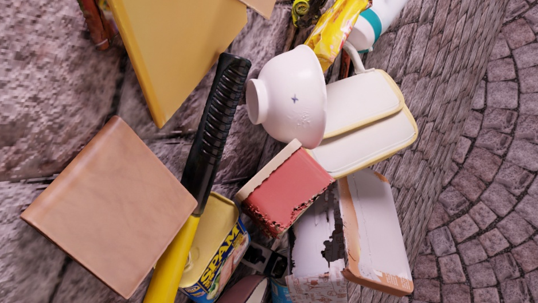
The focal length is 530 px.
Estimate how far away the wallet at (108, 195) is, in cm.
42.0
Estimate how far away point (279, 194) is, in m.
0.549
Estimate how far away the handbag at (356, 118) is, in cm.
68.7
